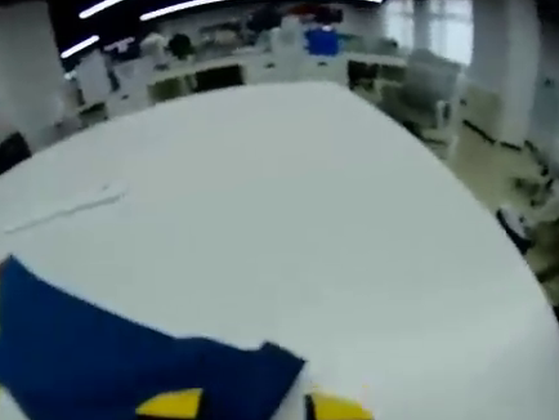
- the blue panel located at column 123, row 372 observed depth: 131 millimetres
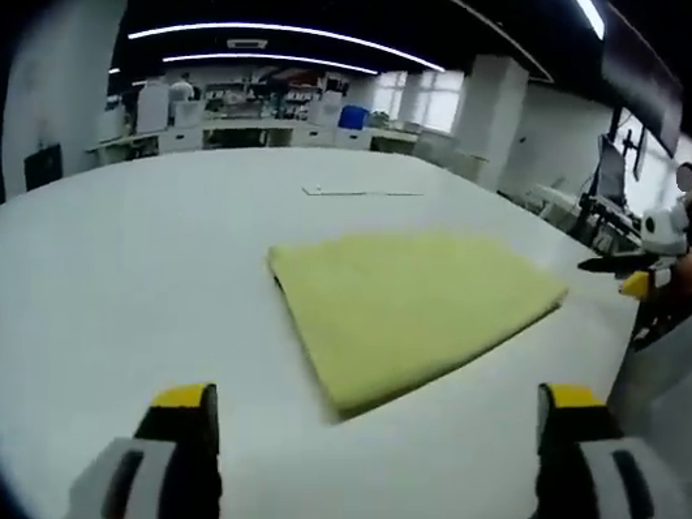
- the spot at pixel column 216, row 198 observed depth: 479 millimetres
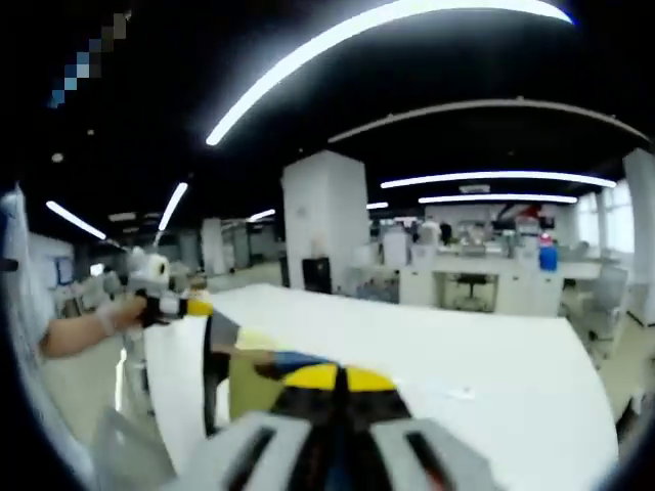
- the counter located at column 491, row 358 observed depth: 509 millimetres
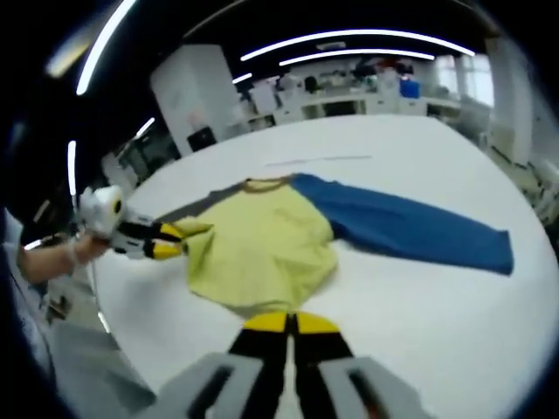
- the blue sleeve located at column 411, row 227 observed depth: 214 millimetres
